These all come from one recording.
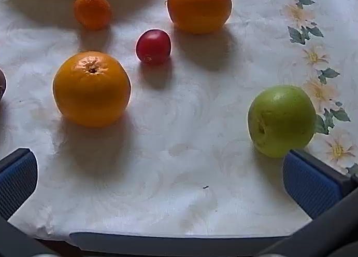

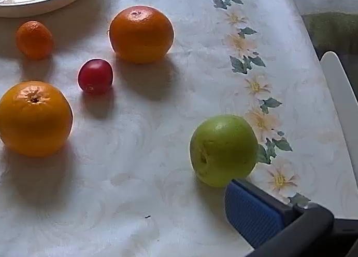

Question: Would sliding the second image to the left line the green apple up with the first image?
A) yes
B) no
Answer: B

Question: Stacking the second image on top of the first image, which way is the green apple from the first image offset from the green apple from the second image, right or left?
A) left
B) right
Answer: B

